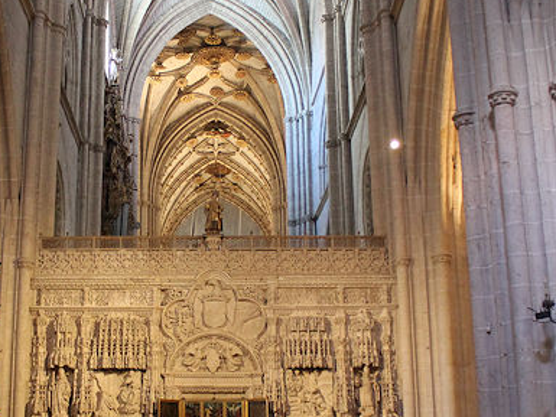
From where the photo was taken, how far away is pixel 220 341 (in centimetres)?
1937

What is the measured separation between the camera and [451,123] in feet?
61.6

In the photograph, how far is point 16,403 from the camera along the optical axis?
18.0 meters

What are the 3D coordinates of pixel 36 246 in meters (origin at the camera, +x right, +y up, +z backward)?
(-4.78, -0.74, -19.08)

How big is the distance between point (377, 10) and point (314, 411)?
8557 mm

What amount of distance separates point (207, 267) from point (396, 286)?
379cm

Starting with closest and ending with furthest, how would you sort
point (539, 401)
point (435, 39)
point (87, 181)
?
point (539, 401)
point (435, 39)
point (87, 181)

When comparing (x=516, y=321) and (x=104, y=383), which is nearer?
(x=516, y=321)

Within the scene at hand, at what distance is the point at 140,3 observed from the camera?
3585cm

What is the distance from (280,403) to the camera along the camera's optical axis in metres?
19.2

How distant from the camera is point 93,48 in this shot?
2846 cm

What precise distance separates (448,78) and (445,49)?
639mm

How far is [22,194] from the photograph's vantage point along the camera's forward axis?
62.4 feet

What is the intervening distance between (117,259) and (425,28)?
746 cm

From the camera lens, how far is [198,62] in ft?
137

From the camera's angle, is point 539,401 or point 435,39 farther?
point 435,39

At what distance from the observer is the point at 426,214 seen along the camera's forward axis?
1910 centimetres

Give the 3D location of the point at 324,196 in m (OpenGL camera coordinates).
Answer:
(1.49, 0.37, -31.85)

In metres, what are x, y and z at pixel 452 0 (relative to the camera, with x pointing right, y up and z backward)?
(2.31, 2.76, -13.15)

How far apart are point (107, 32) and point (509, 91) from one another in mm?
22469

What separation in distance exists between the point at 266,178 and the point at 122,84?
1692 cm

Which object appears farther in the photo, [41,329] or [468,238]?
[41,329]

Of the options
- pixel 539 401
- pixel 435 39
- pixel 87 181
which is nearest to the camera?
pixel 539 401
